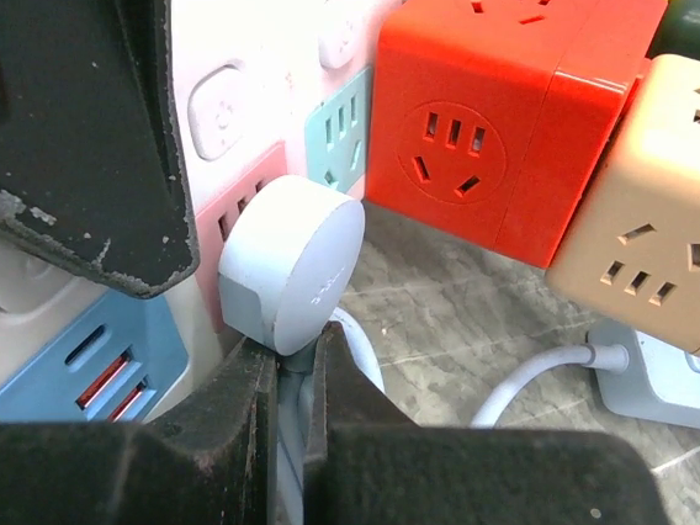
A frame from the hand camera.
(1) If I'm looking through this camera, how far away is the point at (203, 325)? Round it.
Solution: 12 cm
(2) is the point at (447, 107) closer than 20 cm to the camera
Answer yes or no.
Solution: yes
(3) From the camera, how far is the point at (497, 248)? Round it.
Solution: 16 cm
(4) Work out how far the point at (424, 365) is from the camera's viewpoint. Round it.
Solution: 22 cm
